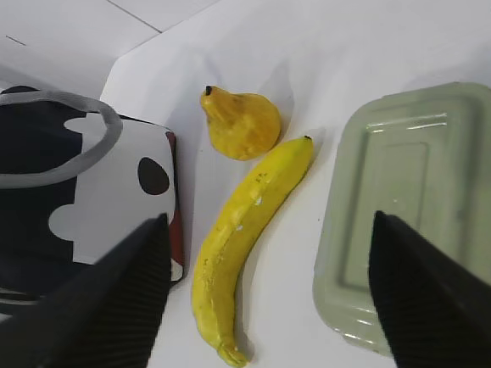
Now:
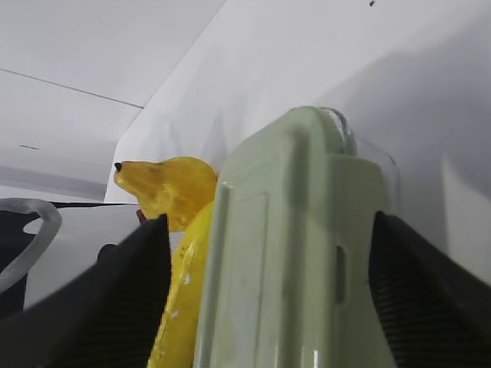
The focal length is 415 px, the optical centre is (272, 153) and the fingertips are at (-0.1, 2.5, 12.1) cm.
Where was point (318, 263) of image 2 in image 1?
out of view
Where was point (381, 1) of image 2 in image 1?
out of view
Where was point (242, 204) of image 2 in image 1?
[387, 148]
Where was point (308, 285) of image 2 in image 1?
[482, 216]
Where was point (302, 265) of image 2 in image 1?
[476, 202]
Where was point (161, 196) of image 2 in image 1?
[238, 125]
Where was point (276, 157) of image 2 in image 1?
[444, 118]
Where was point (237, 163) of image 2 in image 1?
[382, 114]
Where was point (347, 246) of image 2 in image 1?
out of view
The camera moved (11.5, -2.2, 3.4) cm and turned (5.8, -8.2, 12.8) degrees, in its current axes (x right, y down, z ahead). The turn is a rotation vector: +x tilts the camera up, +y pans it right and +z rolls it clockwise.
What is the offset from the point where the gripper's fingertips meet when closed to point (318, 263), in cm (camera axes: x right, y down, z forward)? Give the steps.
In image 1: out of view, so can't triangulate
Depth ~ 13.9 cm
Right of the camera = (x - centre x) * depth / focal length = (318 - 272) * 13.9 / 415 = 1.5 cm
Down from the camera = (y - centre y) * depth / focal length = (263 - 153) * 13.9 / 415 = 3.7 cm
Offset = (right, down, depth) - fingertips = (1.5, 3.7, 13.9) - (-0.1, 2.5, 12.1) = (1.6, 1.2, 1.8) cm
Between the fingers? maybe
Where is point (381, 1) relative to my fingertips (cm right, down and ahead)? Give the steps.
In image 1: out of view, so can't triangulate
Depth ~ 24.3 cm
Right of the camera = (x - centre x) * depth / focal length = (381 - 272) * 24.3 / 415 = 6.4 cm
Down from the camera = (y - centre y) * depth / focal length = (1 - 153) * 24.3 / 415 = -8.9 cm
Offset = (right, down, depth) - fingertips = (6.4, -8.9, 24.3) - (-0.1, 2.5, 12.1) = (6.5, -11.4, 12.2) cm
Between the fingers? no
